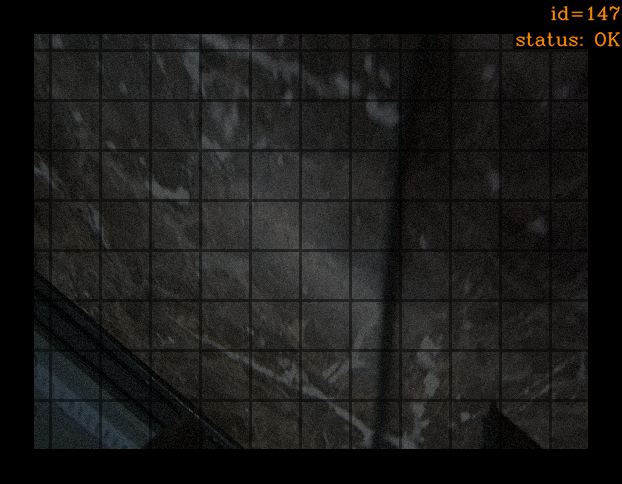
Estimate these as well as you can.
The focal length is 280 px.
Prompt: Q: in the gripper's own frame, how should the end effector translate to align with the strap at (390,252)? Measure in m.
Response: right 0.027, up 0.026

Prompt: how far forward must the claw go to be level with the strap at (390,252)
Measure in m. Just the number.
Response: 0.075

